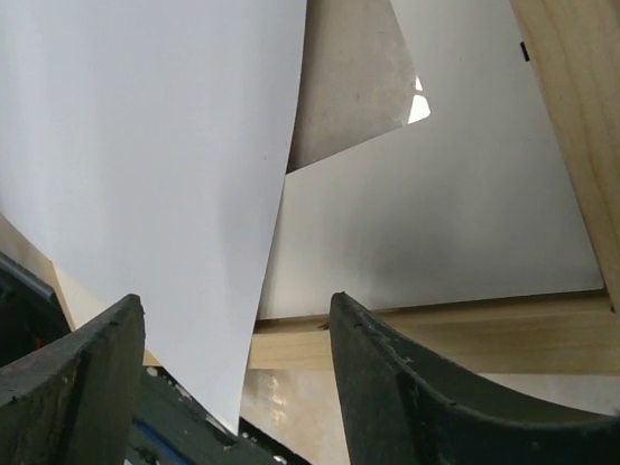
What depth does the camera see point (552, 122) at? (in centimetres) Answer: 11.2 cm
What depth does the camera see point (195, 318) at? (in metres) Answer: 0.233 m
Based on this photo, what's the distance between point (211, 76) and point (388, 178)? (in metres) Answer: 0.081 m
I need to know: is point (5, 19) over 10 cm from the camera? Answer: yes
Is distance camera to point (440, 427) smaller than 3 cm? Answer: no
